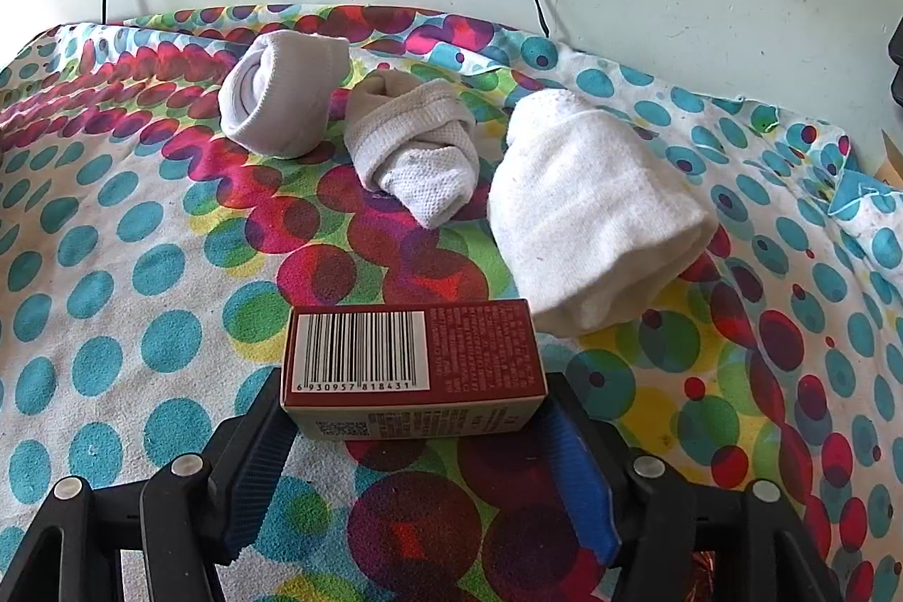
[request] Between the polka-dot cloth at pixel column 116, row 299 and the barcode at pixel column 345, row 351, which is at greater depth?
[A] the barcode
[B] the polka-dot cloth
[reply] [B] the polka-dot cloth
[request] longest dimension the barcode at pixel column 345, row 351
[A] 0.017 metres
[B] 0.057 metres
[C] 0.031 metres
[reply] [C] 0.031 metres
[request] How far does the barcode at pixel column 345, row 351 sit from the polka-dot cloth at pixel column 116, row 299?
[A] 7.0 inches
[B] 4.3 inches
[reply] [B] 4.3 inches
